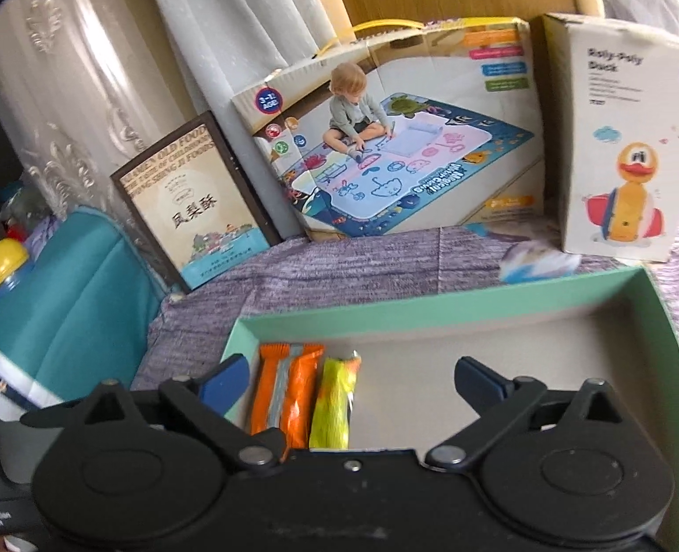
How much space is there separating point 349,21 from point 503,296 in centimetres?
30.8

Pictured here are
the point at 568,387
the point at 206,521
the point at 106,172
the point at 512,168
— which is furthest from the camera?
the point at 106,172

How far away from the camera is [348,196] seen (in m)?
0.375

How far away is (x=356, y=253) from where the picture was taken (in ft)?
1.304

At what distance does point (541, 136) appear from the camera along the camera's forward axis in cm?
26.0

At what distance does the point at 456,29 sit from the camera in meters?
0.209

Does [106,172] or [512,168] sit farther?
[106,172]

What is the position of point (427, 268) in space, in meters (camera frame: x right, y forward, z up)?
(0.095, 0.342, 0.008)

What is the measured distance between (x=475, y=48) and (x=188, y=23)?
292mm

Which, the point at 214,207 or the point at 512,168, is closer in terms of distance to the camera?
the point at 512,168

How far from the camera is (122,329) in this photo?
42.5 centimetres

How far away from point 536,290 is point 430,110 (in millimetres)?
190

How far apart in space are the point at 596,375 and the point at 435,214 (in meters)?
0.251

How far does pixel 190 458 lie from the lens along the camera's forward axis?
0.163 feet

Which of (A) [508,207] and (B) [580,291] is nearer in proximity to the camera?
(B) [580,291]

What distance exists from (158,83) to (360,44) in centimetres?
30.4

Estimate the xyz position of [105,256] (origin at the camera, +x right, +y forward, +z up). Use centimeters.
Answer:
(-35.7, 40.4, 3.0)

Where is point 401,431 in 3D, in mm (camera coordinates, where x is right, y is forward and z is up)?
(48, 232, -122)

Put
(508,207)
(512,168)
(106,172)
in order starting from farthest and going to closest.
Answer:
(106,172) → (508,207) → (512,168)

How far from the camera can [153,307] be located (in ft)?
1.588

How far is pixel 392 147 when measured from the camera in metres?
0.316

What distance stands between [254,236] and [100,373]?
31.6 centimetres

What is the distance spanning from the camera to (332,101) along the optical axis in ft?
0.950
